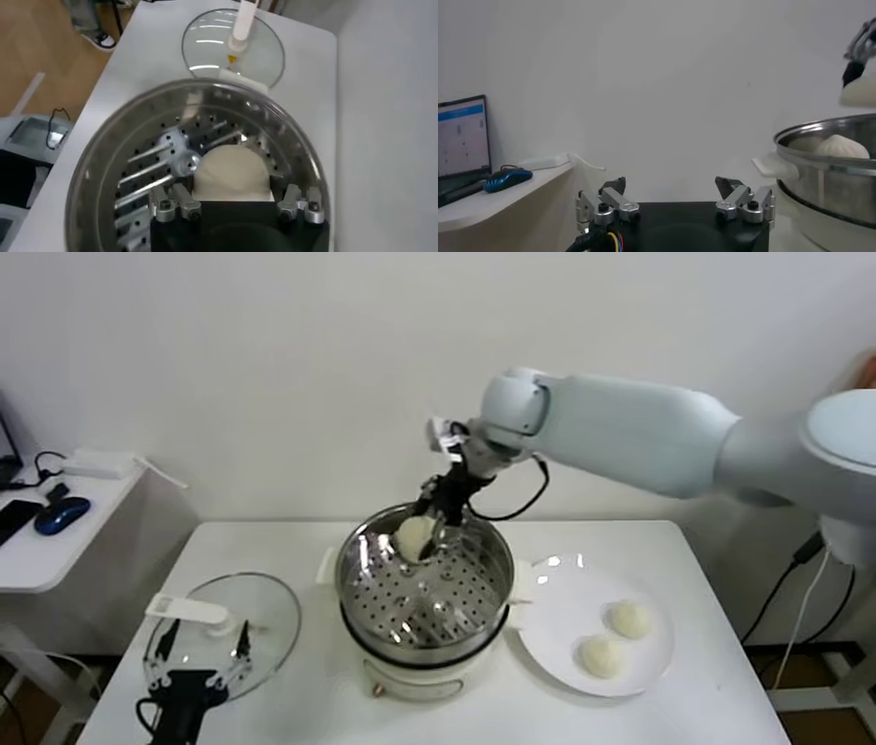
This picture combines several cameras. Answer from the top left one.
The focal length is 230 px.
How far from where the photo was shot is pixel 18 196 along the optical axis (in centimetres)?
80.3

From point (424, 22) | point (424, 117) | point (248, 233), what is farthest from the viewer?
point (424, 22)

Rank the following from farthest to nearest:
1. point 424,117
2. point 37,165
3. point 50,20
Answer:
point 50,20, point 37,165, point 424,117

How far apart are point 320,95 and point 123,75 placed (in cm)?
50.4

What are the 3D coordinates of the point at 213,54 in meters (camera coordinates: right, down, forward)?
(-0.020, -0.197, 0.602)

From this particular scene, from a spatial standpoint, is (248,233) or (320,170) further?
(320,170)

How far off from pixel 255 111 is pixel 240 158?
0.393 feet

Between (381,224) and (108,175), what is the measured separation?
0.448 meters

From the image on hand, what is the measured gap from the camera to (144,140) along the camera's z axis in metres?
0.333

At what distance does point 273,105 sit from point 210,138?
107 millimetres

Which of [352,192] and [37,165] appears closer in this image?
[352,192]

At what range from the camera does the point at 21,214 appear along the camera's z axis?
2.739ft

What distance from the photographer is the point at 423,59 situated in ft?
1.292

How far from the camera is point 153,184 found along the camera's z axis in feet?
1.030

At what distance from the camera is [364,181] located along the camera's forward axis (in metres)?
0.452

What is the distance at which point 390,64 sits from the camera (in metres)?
0.464

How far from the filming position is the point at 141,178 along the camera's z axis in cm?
31.5

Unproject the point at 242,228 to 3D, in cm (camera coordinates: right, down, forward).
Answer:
(1.2, 6.1, 13.8)

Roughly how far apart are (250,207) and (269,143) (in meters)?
0.207

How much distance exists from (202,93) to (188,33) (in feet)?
1.185

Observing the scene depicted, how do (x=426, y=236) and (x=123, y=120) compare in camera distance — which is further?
(x=426, y=236)

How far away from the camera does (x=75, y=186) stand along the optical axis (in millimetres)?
238

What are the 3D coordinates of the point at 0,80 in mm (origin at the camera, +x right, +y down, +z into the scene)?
(-1218, -265, 1243)
